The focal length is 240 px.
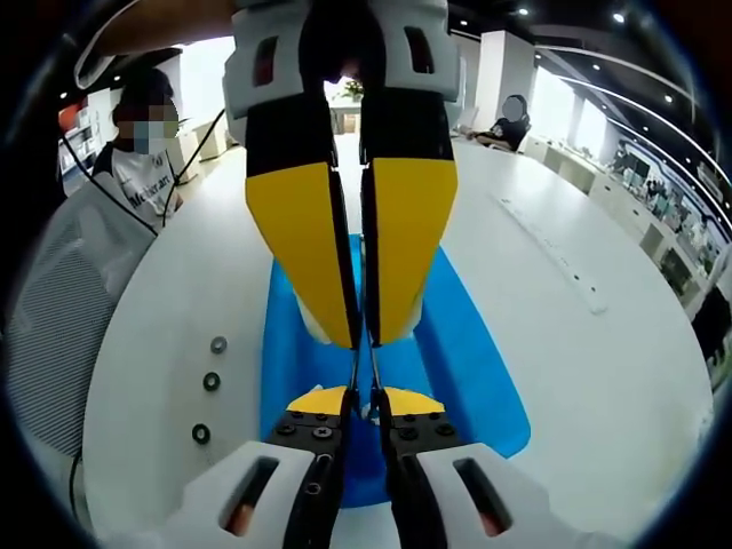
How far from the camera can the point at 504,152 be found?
759 mm

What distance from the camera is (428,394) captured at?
0.144 meters

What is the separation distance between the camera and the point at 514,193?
417mm

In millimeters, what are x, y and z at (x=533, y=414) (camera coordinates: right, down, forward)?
(123, 101, 128)

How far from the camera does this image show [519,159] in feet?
2.360

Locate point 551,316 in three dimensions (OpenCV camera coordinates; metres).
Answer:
(0.189, 0.037, 0.195)

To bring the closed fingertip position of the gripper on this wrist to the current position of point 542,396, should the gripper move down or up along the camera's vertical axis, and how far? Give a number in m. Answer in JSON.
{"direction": "down", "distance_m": 0.030}

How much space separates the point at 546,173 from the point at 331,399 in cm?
98.5

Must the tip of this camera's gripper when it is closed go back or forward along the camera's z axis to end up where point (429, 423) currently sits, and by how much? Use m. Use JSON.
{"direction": "back", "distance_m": 0.052}

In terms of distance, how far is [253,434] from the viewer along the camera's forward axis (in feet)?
0.389

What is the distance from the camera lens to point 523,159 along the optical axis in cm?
73.3

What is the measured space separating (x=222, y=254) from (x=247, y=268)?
4.9 centimetres

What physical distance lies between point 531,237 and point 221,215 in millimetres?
461

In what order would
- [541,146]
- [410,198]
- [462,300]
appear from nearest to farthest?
[410,198] < [462,300] < [541,146]

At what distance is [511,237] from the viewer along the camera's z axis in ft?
0.955

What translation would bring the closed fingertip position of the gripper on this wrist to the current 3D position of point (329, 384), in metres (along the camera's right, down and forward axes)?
(-0.029, 0.007, 0.021)

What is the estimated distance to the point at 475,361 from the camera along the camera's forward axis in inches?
5.00

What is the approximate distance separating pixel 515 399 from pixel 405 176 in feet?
0.366

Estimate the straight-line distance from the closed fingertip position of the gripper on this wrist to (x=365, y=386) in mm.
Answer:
24

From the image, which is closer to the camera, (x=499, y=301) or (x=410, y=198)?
(x=410, y=198)

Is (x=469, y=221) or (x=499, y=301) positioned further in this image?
(x=469, y=221)

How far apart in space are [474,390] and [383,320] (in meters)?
0.105

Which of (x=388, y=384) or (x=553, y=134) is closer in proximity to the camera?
(x=388, y=384)

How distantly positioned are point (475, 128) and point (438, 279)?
12.698 feet

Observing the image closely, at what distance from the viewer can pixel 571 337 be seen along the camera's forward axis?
6.89 inches

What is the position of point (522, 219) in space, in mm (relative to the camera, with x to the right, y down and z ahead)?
(255, -101, 335)

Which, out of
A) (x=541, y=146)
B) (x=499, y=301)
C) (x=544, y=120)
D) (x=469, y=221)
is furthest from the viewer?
(x=544, y=120)
